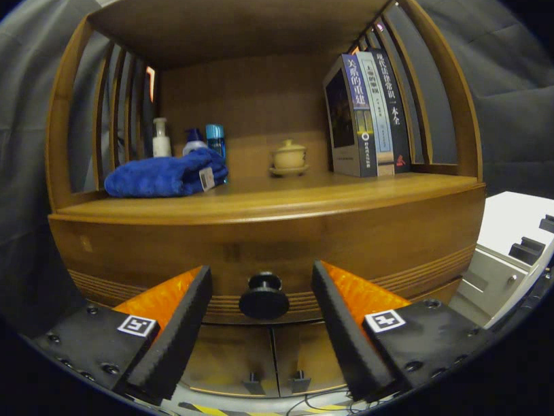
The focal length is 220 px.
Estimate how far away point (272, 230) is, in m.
0.192
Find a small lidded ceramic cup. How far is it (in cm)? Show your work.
Pixel: (287, 157)
Edge pixels: (272, 159), (306, 156)
Apparent size = √((306 - 272)² + (159 - 156)²) = 34 px
Real size ≈ 7.4 cm
Distance = focal length × real size / apparent size = 220 × 7.4 / 34 = 47.9 cm
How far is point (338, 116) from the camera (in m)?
0.421
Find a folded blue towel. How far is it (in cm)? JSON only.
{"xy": [164, 176], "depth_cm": 29.3}
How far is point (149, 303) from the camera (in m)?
0.086
